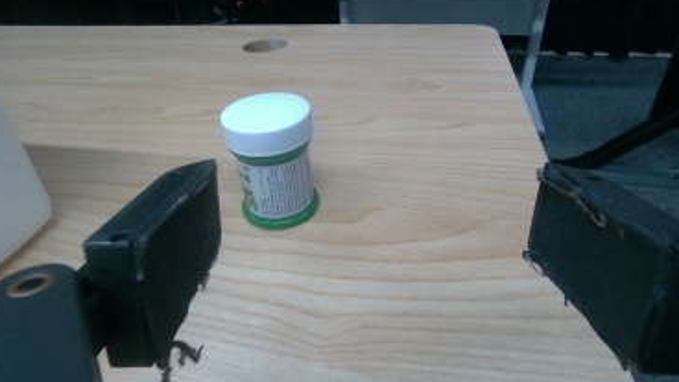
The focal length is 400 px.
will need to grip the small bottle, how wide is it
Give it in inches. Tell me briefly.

Width-wise, the small bottle comes in at 1.2 inches.

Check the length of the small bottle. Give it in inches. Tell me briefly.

The overall length of the small bottle works out to 2.5 inches.

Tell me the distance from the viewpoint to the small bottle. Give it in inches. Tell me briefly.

The camera sees the small bottle at a depth of 6.7 inches.

